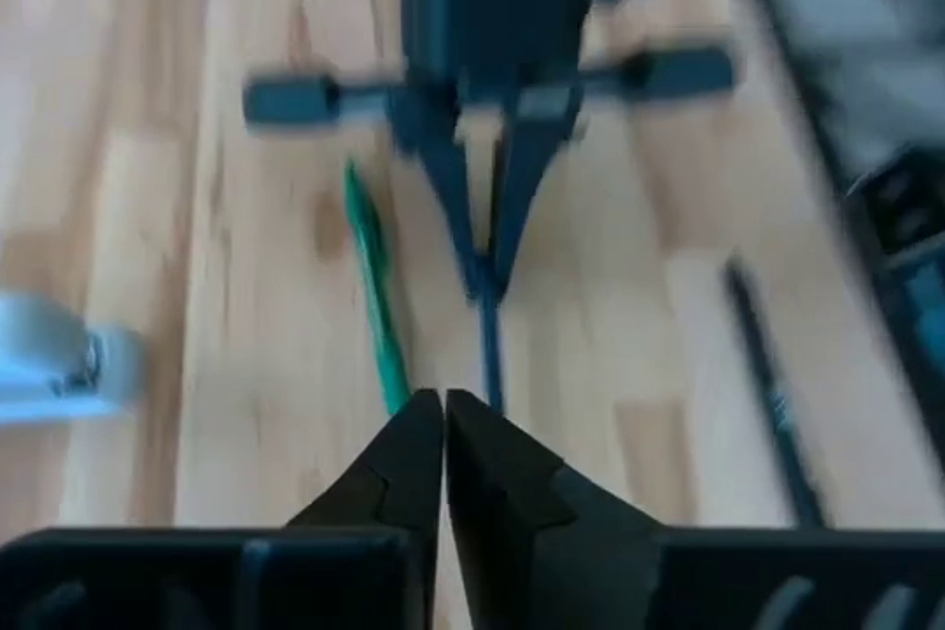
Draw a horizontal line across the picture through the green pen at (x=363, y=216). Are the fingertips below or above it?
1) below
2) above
1
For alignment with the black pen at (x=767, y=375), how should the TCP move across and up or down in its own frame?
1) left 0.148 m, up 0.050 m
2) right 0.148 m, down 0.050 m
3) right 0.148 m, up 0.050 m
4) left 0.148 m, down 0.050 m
2
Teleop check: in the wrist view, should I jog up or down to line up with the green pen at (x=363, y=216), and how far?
up 0.011 m
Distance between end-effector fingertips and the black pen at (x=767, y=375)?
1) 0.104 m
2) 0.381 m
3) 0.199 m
3
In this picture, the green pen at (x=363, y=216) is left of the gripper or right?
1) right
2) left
2
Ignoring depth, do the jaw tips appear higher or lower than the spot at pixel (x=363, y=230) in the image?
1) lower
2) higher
1
